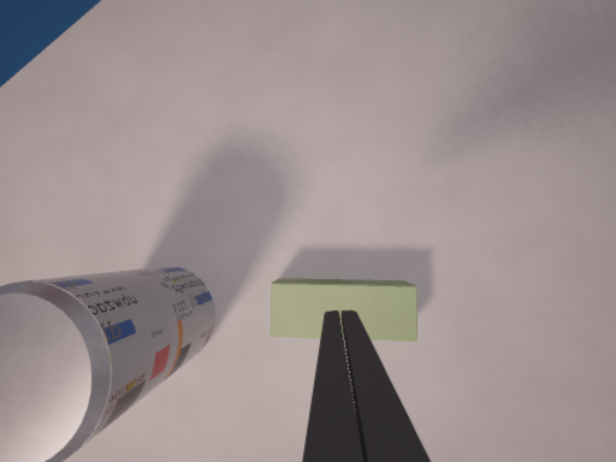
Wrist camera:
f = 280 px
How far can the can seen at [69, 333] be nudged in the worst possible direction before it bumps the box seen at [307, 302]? 4.7 cm.
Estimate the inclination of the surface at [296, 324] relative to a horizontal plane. 0 deg.
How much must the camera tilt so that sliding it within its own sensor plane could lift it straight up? 84 deg.
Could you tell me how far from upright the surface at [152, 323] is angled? 0 deg.
